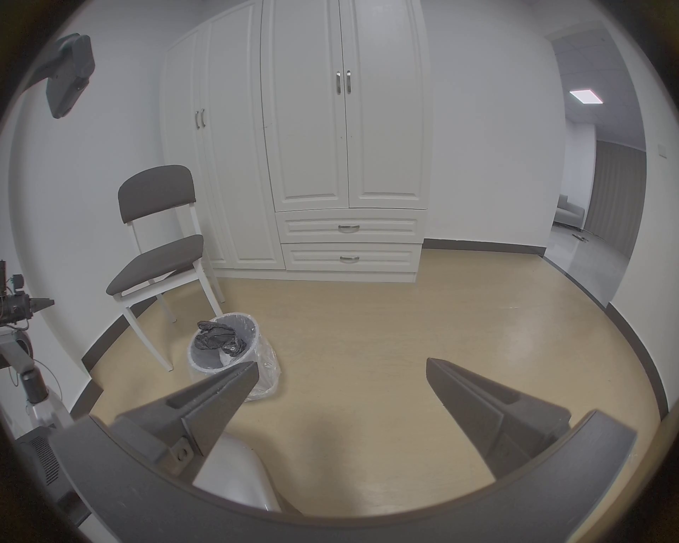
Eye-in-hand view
- Camera-to-spot at (446, 191) range? I need it in inches. No need to be exact.
= 49
- the spot at (316, 179) further than 21 inches from cam
= yes
- Where along the depth axis is the spot at (206, 141), counting from the camera? I need it in inches. No need to be exact.
= 29
